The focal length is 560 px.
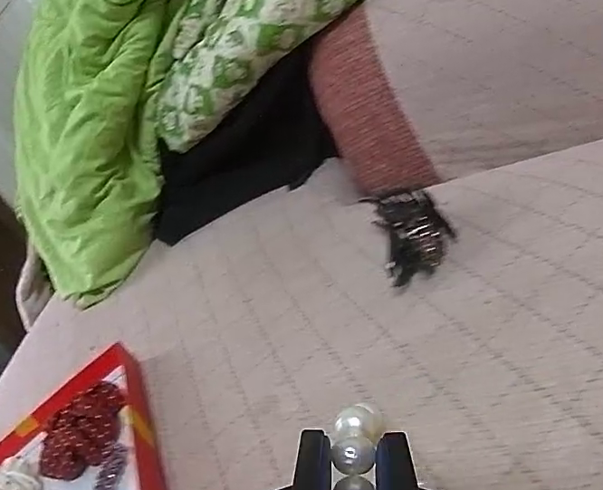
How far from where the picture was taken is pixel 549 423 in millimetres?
230

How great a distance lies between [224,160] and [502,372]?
0.439 metres

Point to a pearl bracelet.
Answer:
(351,453)

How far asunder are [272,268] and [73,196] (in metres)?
0.290

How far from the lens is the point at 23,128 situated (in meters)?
0.727

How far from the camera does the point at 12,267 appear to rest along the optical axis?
111.1cm

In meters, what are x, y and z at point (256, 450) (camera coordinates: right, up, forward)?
(-0.029, -0.126, 0.326)

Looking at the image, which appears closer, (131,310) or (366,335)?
(366,335)

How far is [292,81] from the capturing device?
56.0 cm

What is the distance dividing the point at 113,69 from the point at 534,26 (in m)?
0.459

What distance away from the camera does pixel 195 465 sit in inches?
13.54

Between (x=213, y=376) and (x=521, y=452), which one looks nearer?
(x=521, y=452)

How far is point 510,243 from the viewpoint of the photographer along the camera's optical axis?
1.155 ft

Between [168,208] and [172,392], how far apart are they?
29.1cm

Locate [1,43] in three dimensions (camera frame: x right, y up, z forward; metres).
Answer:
(-0.613, 0.422, 0.966)

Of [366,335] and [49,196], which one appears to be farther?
[49,196]

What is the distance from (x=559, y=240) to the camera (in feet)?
1.068

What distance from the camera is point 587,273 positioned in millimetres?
289
